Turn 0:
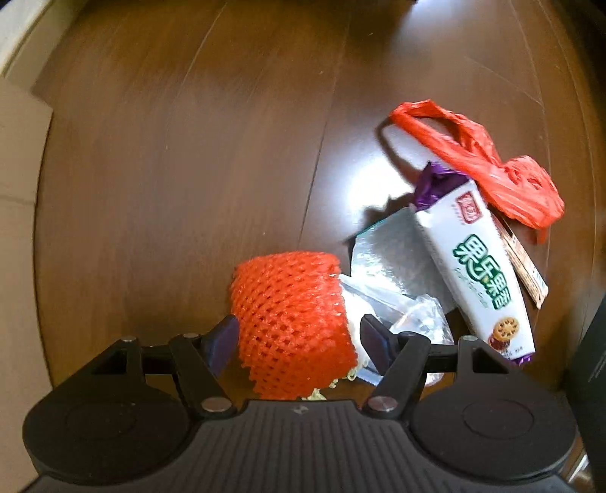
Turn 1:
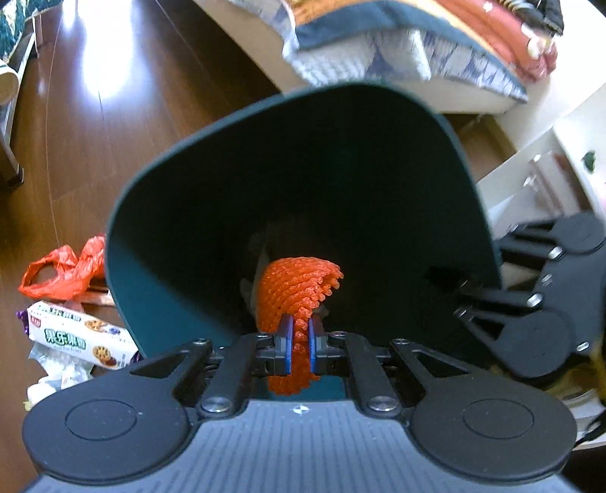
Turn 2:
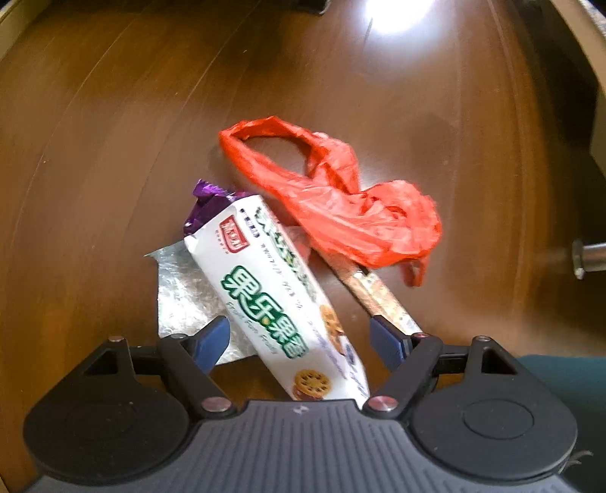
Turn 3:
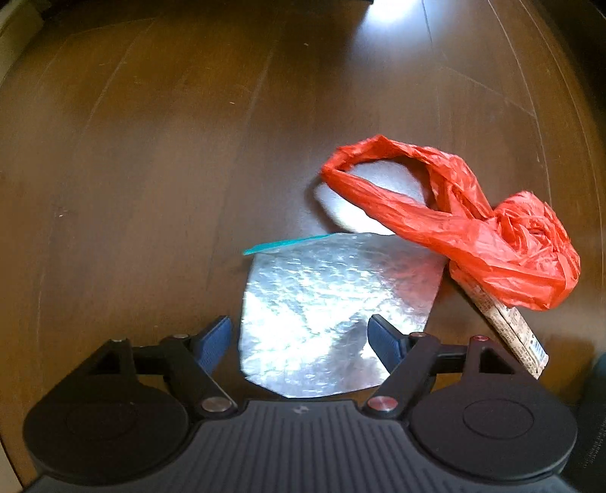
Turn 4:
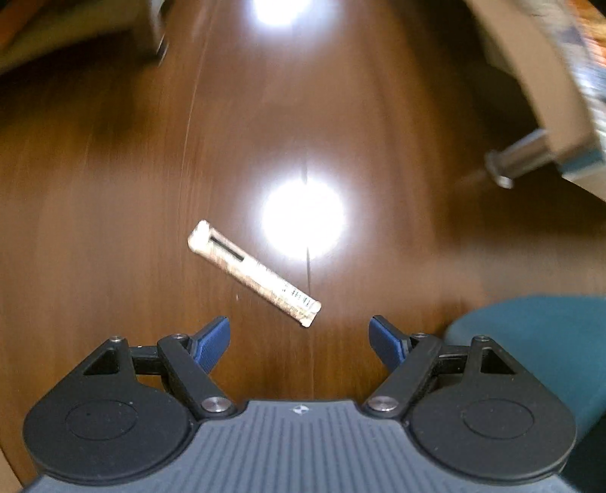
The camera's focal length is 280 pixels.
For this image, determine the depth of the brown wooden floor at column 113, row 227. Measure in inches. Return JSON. {"estimate_in": 10.0}
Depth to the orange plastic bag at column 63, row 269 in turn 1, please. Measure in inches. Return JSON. {"estimate_in": 12.8}
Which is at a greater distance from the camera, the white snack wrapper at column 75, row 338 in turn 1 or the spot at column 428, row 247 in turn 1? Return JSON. {"estimate": "white snack wrapper at column 75, row 338 in turn 1"}
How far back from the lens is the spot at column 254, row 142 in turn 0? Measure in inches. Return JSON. {"estimate_in": 8.8}
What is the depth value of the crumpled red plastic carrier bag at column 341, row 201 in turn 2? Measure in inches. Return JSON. {"estimate_in": 7.2}
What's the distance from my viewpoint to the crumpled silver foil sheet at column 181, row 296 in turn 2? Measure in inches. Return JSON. {"estimate_in": 8.1}
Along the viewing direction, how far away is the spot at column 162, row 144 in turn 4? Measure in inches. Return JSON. {"estimate_in": 11.0}
